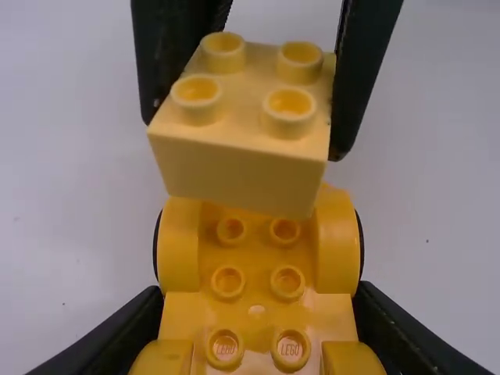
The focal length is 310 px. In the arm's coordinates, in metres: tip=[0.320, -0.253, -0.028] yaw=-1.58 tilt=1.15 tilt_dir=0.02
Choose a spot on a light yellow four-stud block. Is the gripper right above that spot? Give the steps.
Light yellow four-stud block: pixel (242, 155)
Going straight down, the gripper lands at: (258, 301)
Gap right in the picture ≈ 0.001 m
Gap up in the picture ≈ 0.005 m
Picture right, in the arm's axes = (cos(yaw), sin(yaw)) = (cos(-1.58), sin(-1.58)) = (-0.009, -1.000)
Picture up, in the arm's axes = (-sin(yaw), cos(yaw)) = (1.000, -0.009)
Move = gap right · picture right + gap up · picture up = 0.001 · (-0.009, -1.000) + 0.005 · (1.000, -0.009) = (0.005, -0.001) m
Target = tip + move = (0.320, -0.253) + (0.005, -0.001) = (0.325, -0.254) m
Distance to move = √(0.005² + (-0.001)²) = 0.005 m
Lined up (within 0.02 m)? 0.005 < 0.02, so yes
